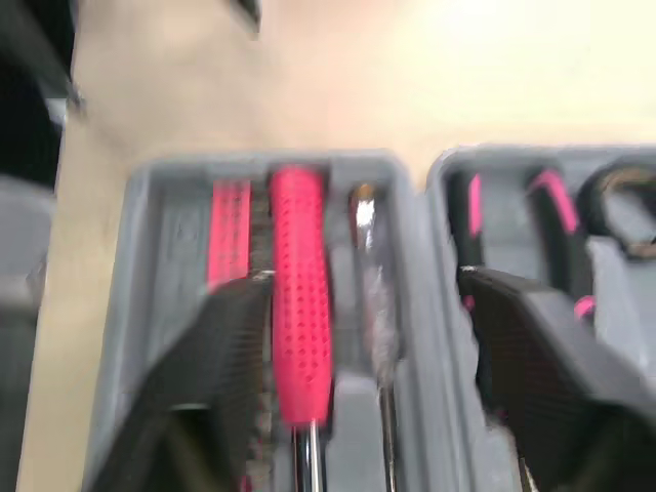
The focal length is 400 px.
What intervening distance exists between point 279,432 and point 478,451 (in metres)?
0.07

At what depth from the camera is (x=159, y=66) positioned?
0.705 ft

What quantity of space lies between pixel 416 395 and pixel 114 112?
0.20m

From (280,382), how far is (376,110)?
14.0 centimetres

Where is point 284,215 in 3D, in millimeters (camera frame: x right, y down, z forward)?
(-19, -13, 165)

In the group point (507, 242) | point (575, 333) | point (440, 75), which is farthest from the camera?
point (440, 75)

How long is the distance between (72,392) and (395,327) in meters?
0.13

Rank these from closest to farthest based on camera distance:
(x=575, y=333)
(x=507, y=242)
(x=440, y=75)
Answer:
(x=575, y=333) → (x=507, y=242) → (x=440, y=75)

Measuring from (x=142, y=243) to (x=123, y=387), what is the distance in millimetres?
55

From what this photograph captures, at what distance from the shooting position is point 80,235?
0.18 m

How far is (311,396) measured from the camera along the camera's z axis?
5.52 inches

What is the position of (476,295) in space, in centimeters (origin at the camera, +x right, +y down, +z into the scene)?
(3.8, 1.3, 10.3)

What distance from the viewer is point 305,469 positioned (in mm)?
136

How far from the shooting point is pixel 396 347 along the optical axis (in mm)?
150

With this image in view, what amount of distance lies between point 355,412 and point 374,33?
7.84 inches

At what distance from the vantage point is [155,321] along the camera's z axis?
0.16m

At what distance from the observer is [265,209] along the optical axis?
0.17 m

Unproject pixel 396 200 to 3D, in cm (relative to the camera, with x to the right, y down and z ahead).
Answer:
(2.7, -1.9, 16.6)

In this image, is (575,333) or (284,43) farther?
(284,43)

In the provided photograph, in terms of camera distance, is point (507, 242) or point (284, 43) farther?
point (284, 43)

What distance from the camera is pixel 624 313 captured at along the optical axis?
0.16 meters

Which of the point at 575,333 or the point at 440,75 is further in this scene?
the point at 440,75

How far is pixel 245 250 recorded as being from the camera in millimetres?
160
